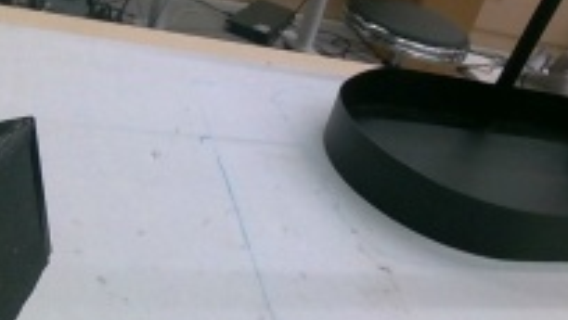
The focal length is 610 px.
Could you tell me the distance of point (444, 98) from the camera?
432 mm

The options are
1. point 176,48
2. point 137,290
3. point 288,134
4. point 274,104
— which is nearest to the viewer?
point 137,290

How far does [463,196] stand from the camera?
0.29 m

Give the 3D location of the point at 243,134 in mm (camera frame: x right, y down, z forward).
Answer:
(-24, -15, 351)

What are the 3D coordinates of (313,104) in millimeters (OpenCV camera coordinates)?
(20, -39, 413)

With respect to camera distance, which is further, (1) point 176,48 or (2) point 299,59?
(2) point 299,59

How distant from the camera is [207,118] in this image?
1.161 ft

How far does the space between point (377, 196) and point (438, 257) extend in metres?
0.04

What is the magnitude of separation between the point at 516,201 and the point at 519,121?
0.11 m

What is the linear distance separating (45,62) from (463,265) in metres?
0.26

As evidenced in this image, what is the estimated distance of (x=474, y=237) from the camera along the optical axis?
30.4 centimetres

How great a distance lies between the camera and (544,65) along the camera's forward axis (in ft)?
8.96

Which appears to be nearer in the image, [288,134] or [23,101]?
[23,101]

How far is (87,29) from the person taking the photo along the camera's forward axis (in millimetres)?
434

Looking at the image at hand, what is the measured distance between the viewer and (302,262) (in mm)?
268

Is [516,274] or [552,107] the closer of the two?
[516,274]

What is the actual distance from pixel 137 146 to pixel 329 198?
10.3cm

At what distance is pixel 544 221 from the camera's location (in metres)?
0.30

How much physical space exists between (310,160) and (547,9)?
19.6cm

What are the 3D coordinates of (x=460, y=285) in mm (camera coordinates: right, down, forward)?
(82, 57, 286)

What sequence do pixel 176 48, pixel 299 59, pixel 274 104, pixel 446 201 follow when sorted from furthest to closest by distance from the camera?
pixel 299 59, pixel 176 48, pixel 274 104, pixel 446 201

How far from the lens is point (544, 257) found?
0.32 metres

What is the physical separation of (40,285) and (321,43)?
2.23 m
